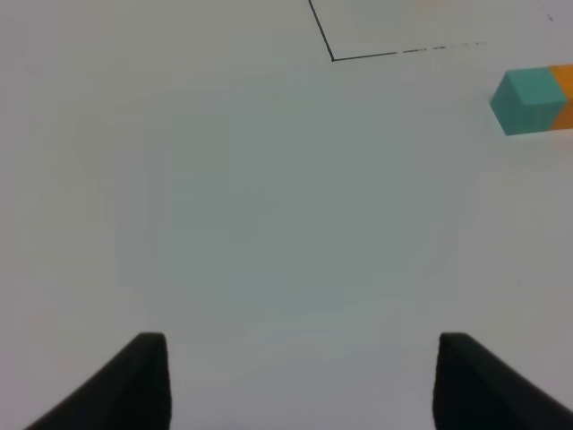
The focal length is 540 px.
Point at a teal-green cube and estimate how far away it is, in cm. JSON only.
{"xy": [528, 100], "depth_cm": 46.1}
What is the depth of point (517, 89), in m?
0.467
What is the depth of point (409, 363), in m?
0.103
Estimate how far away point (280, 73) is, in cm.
52.2
